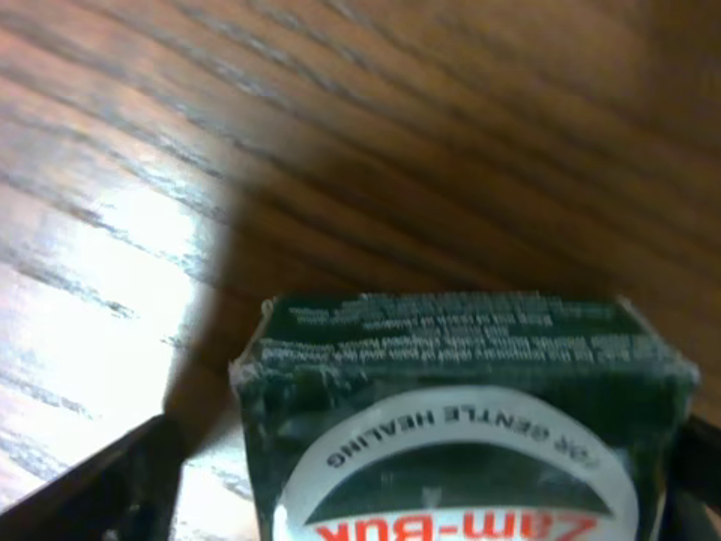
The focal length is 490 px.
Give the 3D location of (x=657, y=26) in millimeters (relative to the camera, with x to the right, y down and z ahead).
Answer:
(43, -36, 68)

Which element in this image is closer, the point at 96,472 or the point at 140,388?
the point at 96,472

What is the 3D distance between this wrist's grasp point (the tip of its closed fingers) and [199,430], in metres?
0.04

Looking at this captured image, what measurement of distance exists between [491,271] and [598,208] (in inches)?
0.80

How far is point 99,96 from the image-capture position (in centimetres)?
7.6

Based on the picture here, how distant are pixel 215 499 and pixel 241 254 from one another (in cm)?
5.7

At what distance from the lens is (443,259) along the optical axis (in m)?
0.08

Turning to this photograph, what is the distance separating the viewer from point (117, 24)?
0.07 m

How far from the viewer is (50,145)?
0.259 ft

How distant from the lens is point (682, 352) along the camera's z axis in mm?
87

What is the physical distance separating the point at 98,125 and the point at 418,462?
70 millimetres

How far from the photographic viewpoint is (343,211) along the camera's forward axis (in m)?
0.08

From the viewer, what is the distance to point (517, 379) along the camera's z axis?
0.209 feet

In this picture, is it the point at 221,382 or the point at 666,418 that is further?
the point at 221,382

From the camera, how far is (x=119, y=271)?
0.09 meters

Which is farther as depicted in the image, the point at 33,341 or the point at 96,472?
the point at 33,341

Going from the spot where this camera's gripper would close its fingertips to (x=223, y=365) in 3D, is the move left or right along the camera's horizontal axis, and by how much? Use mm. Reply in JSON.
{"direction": "left", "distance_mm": 31}

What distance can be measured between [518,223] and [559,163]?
11mm

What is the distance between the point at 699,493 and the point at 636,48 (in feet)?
0.22

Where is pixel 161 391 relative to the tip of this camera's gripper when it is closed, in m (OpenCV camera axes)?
(-0.044, -0.011, 0.001)

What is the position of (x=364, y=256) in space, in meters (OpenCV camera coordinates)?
(0.001, -0.002, 0.083)

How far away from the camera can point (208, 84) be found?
74mm

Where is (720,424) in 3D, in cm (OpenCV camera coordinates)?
(7.2, 3.1, 9.3)
